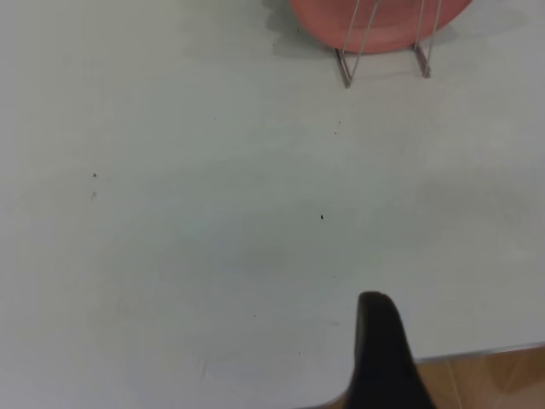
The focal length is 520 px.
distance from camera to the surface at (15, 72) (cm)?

54.9 cm from the camera.

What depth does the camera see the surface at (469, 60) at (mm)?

554 mm.

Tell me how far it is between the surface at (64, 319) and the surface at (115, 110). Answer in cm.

Looks like 21.3 cm.

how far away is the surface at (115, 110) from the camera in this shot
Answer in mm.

Maybe 525 mm.

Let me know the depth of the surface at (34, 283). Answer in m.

Somewhere near 0.443 m.

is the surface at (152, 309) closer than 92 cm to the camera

yes

